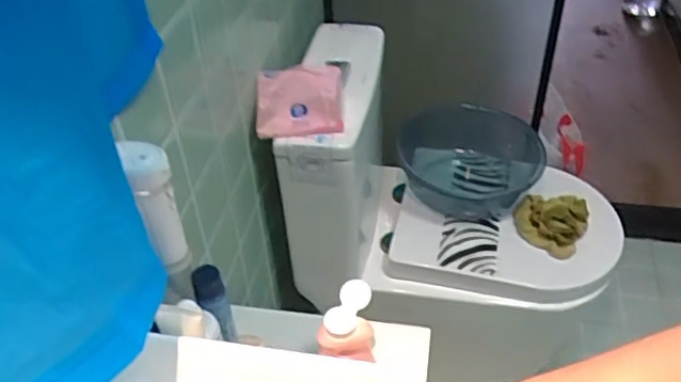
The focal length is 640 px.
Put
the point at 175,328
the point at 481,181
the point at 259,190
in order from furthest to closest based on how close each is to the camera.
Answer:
the point at 481,181, the point at 259,190, the point at 175,328

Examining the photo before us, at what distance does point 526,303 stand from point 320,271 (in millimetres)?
374

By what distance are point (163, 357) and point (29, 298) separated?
0.574 ft

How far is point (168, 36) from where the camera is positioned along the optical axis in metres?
0.79

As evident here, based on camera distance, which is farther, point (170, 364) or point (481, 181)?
point (481, 181)

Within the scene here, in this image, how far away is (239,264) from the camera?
107.9cm

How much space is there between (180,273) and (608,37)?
243.3 cm

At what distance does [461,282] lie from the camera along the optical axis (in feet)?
3.71

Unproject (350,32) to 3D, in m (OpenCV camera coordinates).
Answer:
(0.019, -0.295, 1.198)

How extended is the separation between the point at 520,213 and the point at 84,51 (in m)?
0.82

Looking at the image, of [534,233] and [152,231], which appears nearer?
[152,231]

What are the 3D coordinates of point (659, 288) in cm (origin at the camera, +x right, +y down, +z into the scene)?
(81.2, 24.9, 164.4)

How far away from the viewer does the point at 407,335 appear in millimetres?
677

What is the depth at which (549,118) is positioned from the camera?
2015 mm

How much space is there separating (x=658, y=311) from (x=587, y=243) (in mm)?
620

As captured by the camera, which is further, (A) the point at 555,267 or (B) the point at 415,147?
(B) the point at 415,147

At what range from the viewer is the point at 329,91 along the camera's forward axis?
93.9 centimetres

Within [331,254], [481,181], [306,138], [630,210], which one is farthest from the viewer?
[630,210]

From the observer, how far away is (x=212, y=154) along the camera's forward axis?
0.97 meters

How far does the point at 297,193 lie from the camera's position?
1.08m

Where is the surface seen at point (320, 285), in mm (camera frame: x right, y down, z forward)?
(-37, 179, 1220)

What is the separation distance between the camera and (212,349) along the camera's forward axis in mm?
516

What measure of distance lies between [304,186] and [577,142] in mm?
1072
